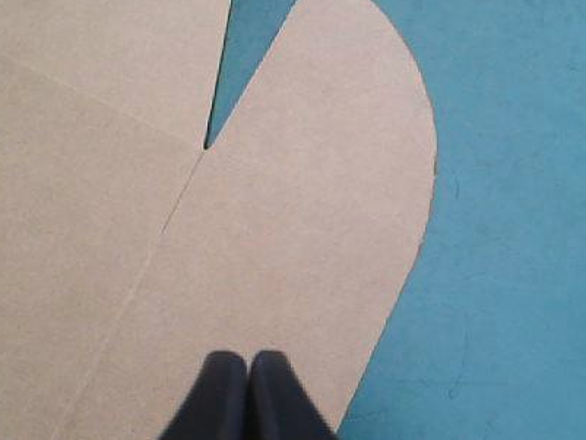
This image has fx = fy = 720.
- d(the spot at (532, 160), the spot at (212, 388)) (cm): 24.3
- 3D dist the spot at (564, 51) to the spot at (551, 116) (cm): 3.0
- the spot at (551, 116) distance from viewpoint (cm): 31.8
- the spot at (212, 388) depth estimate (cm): 10.3
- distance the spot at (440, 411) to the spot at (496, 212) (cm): 8.4
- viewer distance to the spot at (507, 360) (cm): 29.4
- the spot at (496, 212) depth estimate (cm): 30.8
